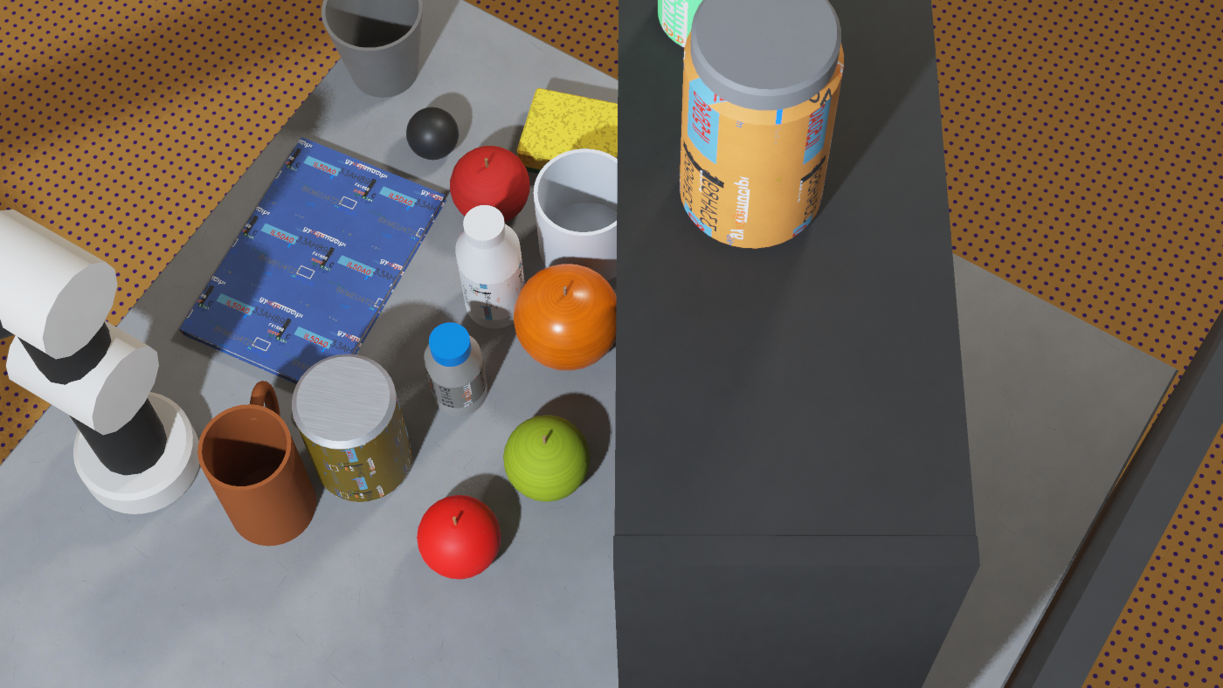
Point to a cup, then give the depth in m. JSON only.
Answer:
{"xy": [376, 30], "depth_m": 1.568}

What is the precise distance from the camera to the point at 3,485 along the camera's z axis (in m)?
1.410

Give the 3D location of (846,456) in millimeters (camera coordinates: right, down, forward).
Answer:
(107, 51, 851)

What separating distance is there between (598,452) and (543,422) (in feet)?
0.221

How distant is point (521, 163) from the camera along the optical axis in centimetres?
147.9

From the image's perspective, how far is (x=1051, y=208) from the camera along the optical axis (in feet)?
8.042

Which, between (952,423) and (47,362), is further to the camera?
(47,362)

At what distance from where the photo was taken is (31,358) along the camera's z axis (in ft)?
4.065

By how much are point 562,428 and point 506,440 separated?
0.072m

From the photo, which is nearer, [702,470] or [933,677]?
[702,470]

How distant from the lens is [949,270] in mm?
893

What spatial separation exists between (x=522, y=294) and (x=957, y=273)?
1.146 feet

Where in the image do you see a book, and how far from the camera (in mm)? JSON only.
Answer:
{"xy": [313, 263], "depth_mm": 1480}

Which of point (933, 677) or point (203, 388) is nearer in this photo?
point (933, 677)

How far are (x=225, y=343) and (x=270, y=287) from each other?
0.058 m

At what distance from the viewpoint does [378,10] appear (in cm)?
155.1

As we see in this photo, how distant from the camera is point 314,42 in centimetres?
258.7

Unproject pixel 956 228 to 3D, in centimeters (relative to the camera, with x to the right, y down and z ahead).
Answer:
(45.1, -15.1, 244.0)

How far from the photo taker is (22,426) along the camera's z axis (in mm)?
2335
